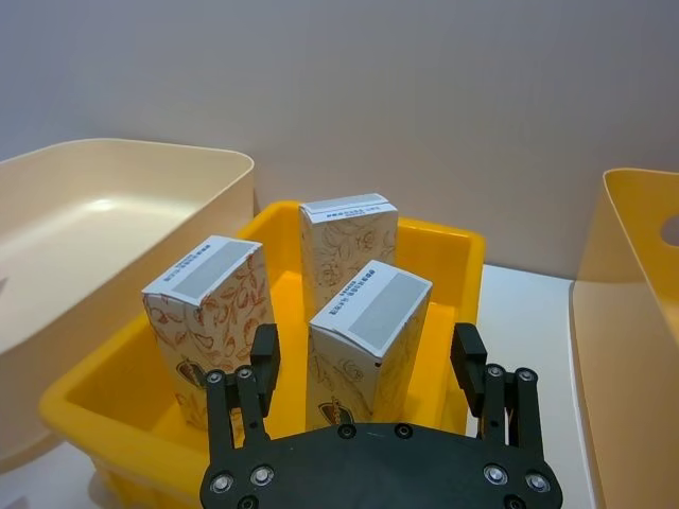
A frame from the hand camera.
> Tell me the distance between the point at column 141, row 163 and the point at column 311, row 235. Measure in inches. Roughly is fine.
13 in
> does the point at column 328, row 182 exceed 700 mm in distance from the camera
nope
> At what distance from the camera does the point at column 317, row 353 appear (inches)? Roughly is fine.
7 in
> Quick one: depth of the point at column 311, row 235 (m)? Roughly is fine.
0.27 m
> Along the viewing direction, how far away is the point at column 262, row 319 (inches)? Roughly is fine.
10 in
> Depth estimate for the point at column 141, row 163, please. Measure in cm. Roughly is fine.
49 cm
